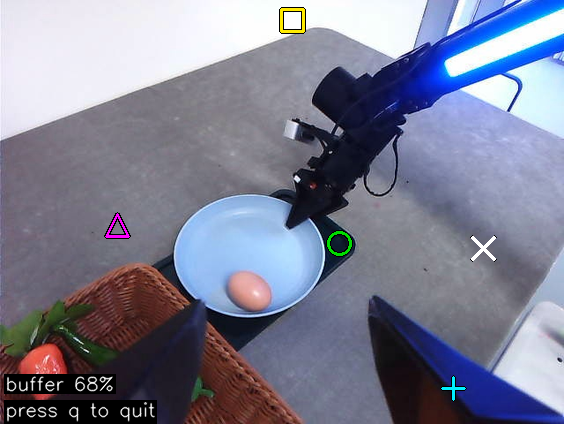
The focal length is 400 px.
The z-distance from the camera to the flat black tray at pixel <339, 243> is 60.3 cm.
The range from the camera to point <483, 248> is 62.8 cm.
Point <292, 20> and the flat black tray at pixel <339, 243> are 74.2 cm apart.
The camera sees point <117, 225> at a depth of 59.4 cm.
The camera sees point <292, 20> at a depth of 108.3 cm.
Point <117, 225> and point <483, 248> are 55.8 cm apart.
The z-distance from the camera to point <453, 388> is 7.5 cm.
